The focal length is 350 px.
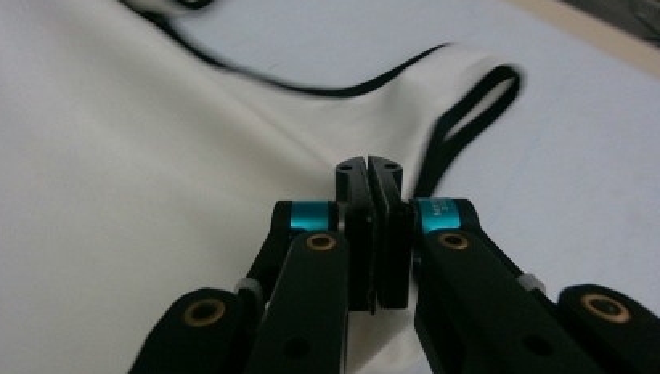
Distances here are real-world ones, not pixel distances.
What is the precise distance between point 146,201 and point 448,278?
5.35 inches

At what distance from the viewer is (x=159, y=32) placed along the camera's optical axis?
209mm

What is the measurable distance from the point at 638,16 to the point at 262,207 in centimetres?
220.3

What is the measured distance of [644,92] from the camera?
0.785 ft

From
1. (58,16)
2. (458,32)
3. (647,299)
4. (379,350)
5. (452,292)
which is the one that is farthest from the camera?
(458,32)

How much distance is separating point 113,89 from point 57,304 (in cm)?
11.0

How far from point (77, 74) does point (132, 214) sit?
9.4cm

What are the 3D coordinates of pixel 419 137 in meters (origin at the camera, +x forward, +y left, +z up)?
(0.191, -0.049, 0.027)

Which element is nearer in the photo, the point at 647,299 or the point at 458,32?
the point at 647,299

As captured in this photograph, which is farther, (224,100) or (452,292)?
(224,100)

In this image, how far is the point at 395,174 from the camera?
107 mm

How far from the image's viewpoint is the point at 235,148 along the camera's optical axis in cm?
17.3

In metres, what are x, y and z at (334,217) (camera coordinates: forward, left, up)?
(0.090, -0.001, -0.008)

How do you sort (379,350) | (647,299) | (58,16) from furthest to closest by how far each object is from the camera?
1. (58,16)
2. (647,299)
3. (379,350)

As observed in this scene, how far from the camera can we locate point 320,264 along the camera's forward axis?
68 millimetres

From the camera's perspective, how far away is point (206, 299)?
60mm

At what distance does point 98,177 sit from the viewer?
0.512 ft

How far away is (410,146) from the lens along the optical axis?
0.612 ft

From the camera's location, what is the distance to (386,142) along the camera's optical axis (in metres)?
0.19

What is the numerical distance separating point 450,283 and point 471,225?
0.087ft

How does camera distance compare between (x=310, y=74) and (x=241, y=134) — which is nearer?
(x=241, y=134)

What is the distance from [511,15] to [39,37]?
315mm

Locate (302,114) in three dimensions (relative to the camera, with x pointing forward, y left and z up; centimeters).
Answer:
(18.9, 1.5, 3.9)
